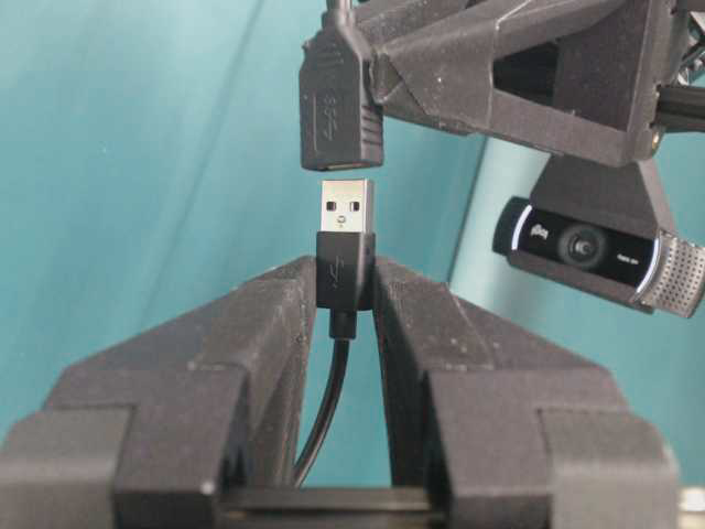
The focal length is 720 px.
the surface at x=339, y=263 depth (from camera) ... 15.8 centimeters
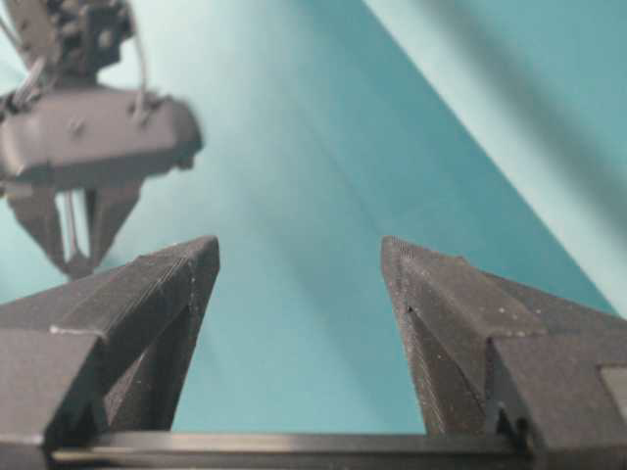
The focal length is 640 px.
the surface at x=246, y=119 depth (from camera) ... 53.8 centimeters
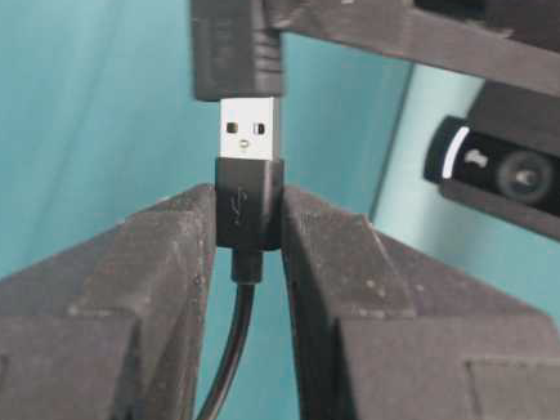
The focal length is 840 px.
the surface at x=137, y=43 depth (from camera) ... 37.1 centimeters
